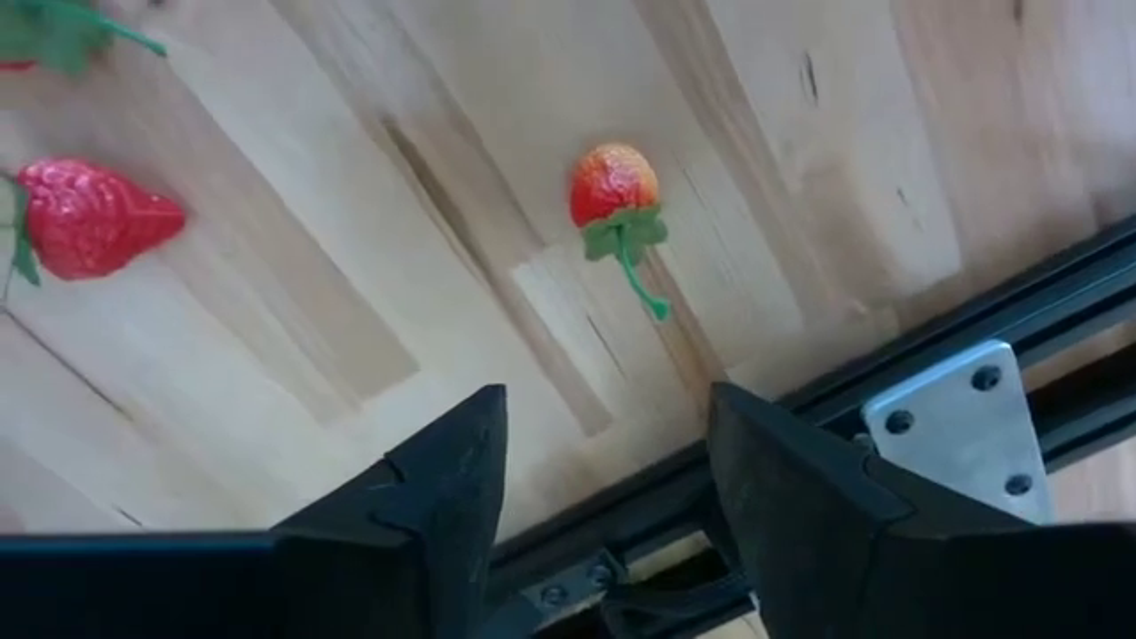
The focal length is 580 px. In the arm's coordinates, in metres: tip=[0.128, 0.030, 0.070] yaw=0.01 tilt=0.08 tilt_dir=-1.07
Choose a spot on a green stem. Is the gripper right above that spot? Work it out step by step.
Green stem: pixel (632, 274)
Spot straight below the gripper: (587, 266)
Offset right in the image ~ 0.015 m
Offset up in the image ~ -0.002 m
Image right, in the arm's axes = (cos(yaw), sin(yaw)) = (cos(0.01), sin(0.01)) = (1.000, 0.010)
Image up, in the arm's axes = (-sin(yaw), cos(yaw)) = (-0.010, 1.000)
Move = offset right * image right + offset up * image up = 0.015 * (1.000, 0.010) + (-0.002) * (-0.010, 1.000) = (0.015, -0.002) m
Goal = tip + move = (0.128, 0.030) + (0.015, -0.002) = (0.143, 0.028) m
Distance to move = sqrt(0.015**2 + (-0.002)**2) = 0.015 m
Lined up (within 0.02 m)? 0.015 < 0.02, so yes
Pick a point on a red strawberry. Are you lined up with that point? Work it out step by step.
Red strawberry: pixel (98, 212)
Spot straight below the gripper: (587, 266)
Offset right in the image ~ -0.127 m
Offset up in the image ~ 0.025 m
Image right, in the arm's axes = (cos(yaw), sin(yaw)) = (cos(0.01), sin(0.01)) = (1.000, 0.010)
Image up, in the arm's axes = (-sin(yaw), cos(yaw)) = (-0.010, 1.000)
Move = offset right * image right + offset up * image up = -0.127 * (1.000, 0.010) + 0.025 * (-0.010, 1.000) = (-0.127, 0.024) m
Goal = tip + move = (0.128, 0.030) + (-0.127, 0.024) = (0.001, 0.054) m
Distance to move = sqrt((-0.127)**2 + 0.024**2) = 0.129 m
Lined up (within 0.02 m)? 0.129 >= 0.02, so no
